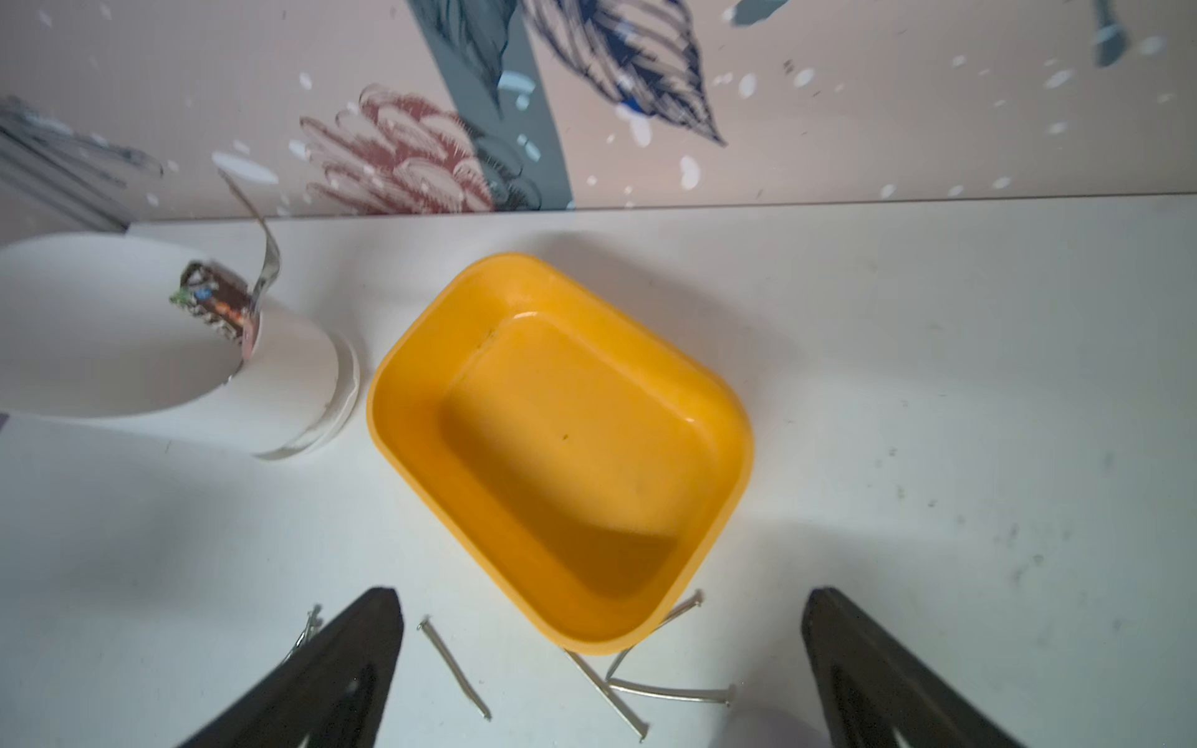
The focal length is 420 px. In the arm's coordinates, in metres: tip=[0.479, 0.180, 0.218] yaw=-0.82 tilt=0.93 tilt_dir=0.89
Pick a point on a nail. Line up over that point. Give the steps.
Nail: at (426, 624)
Where the gripper would land: (649, 599)
Gap right in the picture ~ -0.161 m
Gap up in the picture ~ -0.018 m
Picture right, in the arm's axes = (cos(yaw), sin(yaw)) = (cos(-0.82), sin(-0.82)) = (0.682, -0.731)
Picture up, in the arm's axes = (-sin(yaw), cos(yaw)) = (0.731, 0.682)
Move = gap right * picture right + gap up * picture up = -0.161 * (0.682, -0.731) + (-0.018) * (0.731, 0.682) = (-0.123, 0.105) m
Target = tip + move = (0.479, 0.180) + (-0.123, 0.105) = (0.356, 0.285) m
Length of the move = sqrt((-0.123)**2 + 0.105**2) = 0.162 m
Lined up already (within 0.02 m)? 0.162 >= 0.02, so no
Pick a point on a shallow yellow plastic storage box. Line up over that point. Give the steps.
Shallow yellow plastic storage box: at (567, 440)
Where the gripper would land: (649, 599)
Gap right in the picture ~ -0.062 m
Gap up in the picture ~ 0.099 m
Picture right, in the arm's axes = (cos(yaw), sin(yaw)) = (cos(-0.82), sin(-0.82)) = (0.682, -0.731)
Picture up, in the arm's axes = (-sin(yaw), cos(yaw)) = (0.731, 0.682)
Move = gap right * picture right + gap up * picture up = -0.062 * (0.682, -0.731) + 0.099 * (0.731, 0.682) = (0.030, 0.113) m
Target = tip + move = (0.479, 0.180) + (0.030, 0.113) = (0.509, 0.293) m
Length of the move = sqrt(0.030**2 + 0.113**2) = 0.117 m
Lined up already (within 0.02 m)? 0.117 >= 0.02, so no
